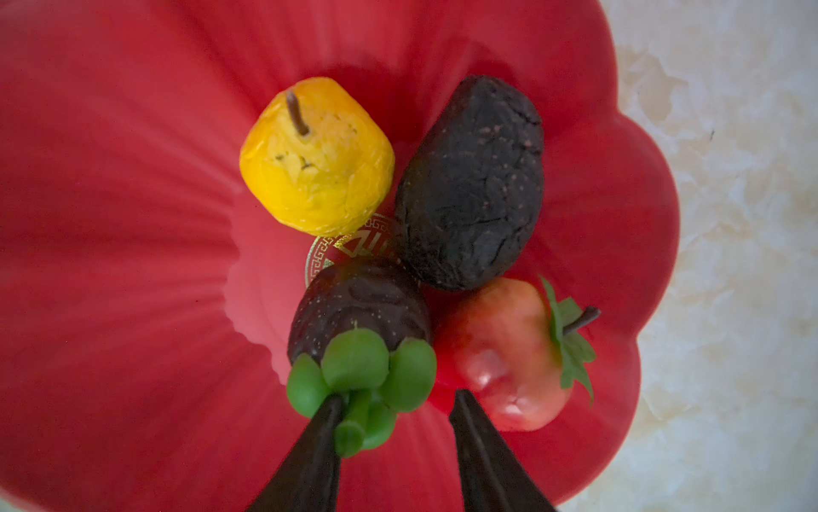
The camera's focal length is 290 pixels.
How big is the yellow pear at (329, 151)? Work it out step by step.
Physical size ≈ 4.8 cm
Endpoints: (270, 212), (367, 113)
Apparent size = √((367 − 270)² + (212 − 113)²) = 139 px
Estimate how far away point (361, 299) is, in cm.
9.8
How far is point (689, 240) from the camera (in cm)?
18.4
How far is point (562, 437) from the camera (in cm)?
13.5
